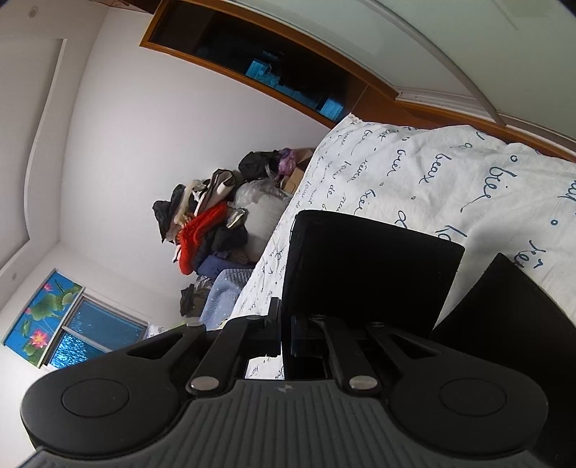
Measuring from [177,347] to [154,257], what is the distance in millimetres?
3252

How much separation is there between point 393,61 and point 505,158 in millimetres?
944

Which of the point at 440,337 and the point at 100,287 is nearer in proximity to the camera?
the point at 440,337

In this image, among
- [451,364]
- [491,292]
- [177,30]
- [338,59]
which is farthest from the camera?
[177,30]

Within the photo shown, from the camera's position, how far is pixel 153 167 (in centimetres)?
245.3

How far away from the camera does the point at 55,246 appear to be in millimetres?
2851

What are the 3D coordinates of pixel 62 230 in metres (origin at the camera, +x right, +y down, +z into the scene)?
(-3.040, -0.199, 2.728)

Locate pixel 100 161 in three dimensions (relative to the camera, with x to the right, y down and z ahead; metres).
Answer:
(-2.063, -0.914, 2.367)

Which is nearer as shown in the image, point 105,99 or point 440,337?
point 440,337

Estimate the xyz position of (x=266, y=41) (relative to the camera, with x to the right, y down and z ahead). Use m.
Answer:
(-0.249, -2.311, 2.453)

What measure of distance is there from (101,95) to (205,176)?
1530 mm

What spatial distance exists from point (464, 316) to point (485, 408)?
11.6cm

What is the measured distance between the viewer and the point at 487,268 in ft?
0.44

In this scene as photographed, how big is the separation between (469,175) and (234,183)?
2350 millimetres

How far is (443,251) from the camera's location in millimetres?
106

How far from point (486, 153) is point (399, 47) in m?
0.77

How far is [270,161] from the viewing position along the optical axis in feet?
7.59

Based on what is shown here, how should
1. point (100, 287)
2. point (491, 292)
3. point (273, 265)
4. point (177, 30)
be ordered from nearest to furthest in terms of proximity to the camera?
point (491, 292) → point (273, 265) → point (177, 30) → point (100, 287)

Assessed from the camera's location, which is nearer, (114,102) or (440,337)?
(440,337)

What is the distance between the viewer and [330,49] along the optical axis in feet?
3.64

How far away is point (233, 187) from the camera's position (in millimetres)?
2400

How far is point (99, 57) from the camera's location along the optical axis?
1.81 metres

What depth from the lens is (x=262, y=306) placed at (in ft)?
1.82
